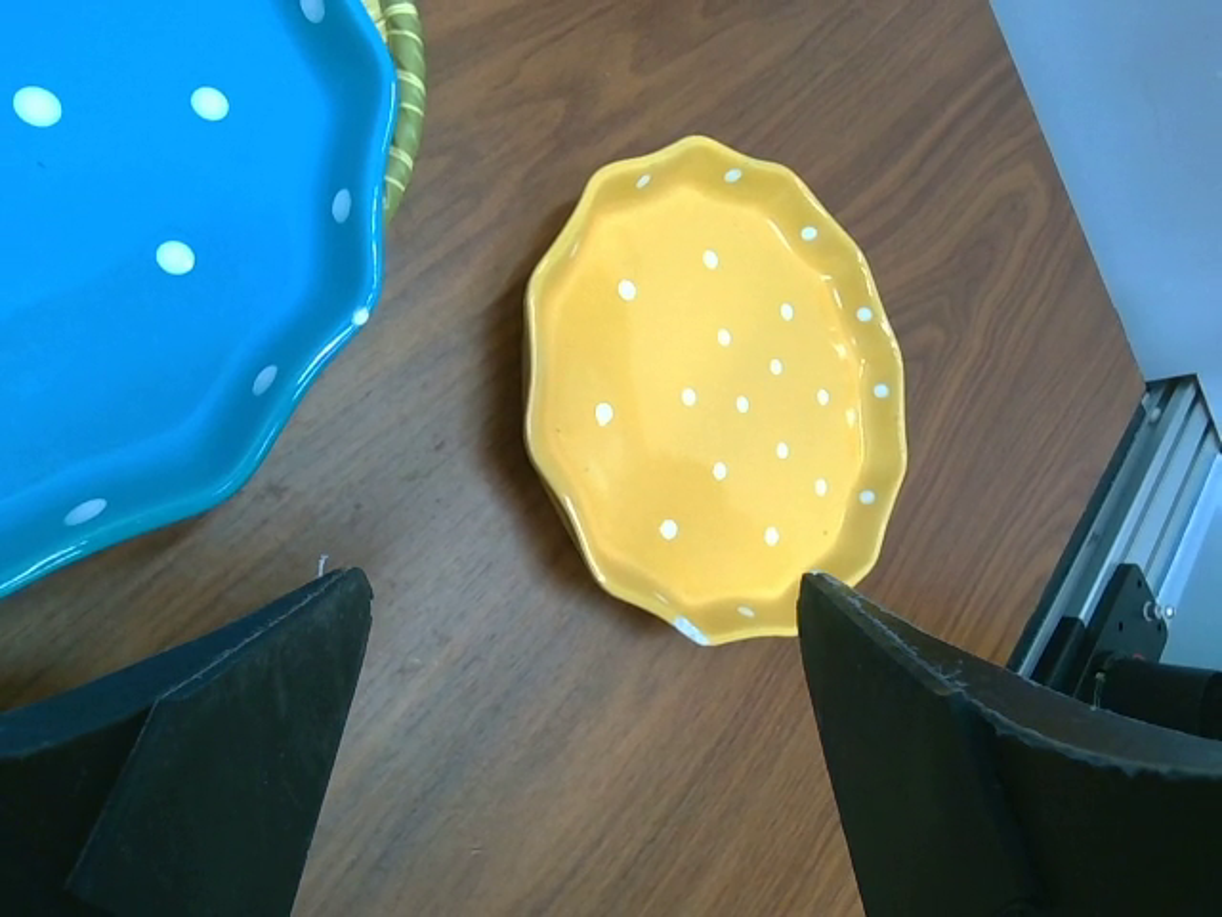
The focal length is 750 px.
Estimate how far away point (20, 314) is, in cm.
15.2
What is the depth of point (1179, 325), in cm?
56.1
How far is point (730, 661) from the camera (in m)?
0.305
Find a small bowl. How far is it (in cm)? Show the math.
Position in the image: (715, 400)
Edge pixels: (701, 137), (725, 641)
Size in the image = sqrt((725 - 701)**2 + (641 - 137)**2) = 505 px
Physical size ~ 19.0 cm
Distance = focal length * physical size / size in the image = 750 * 19.0 / 505 = 28.2 cm
